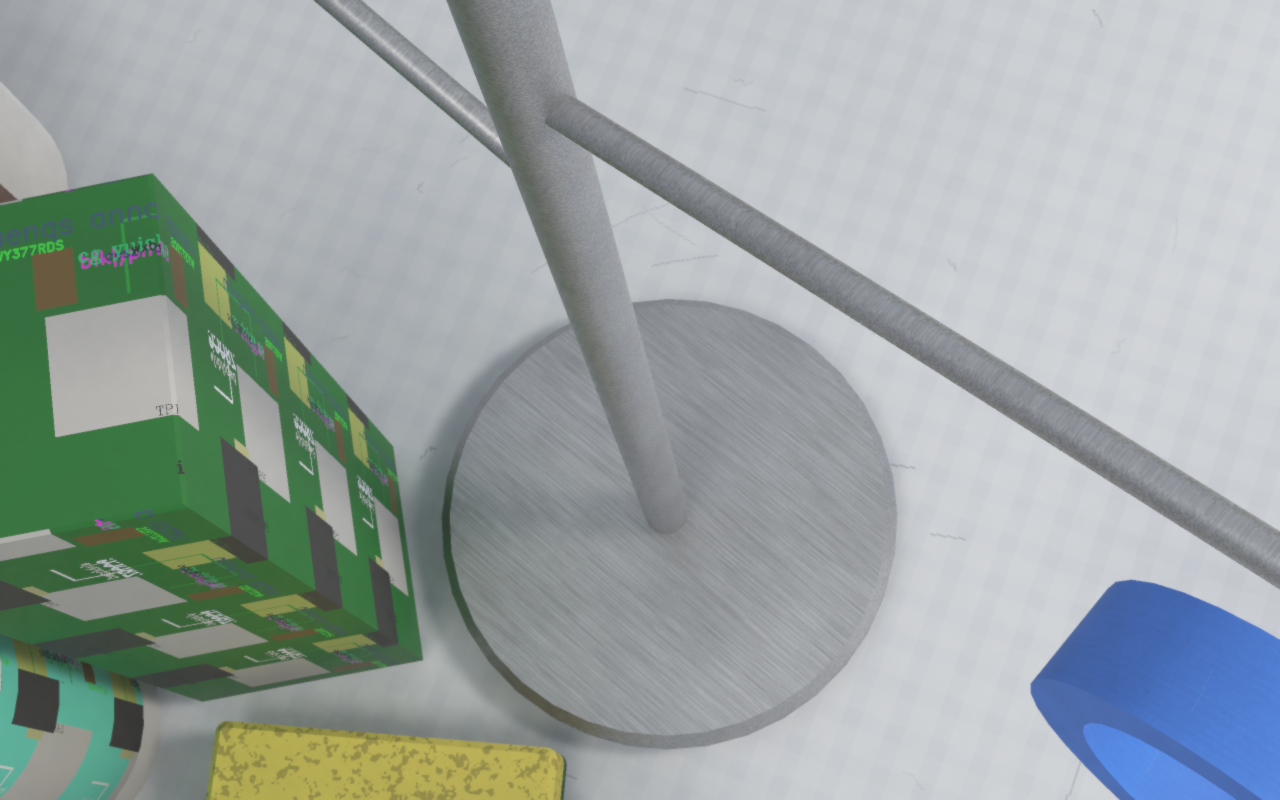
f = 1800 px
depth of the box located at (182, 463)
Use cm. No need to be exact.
33 centimetres
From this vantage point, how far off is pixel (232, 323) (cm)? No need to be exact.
38 centimetres
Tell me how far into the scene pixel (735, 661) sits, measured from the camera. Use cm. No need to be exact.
51 centimetres
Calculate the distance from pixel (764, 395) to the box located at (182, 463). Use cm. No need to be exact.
24 centimetres
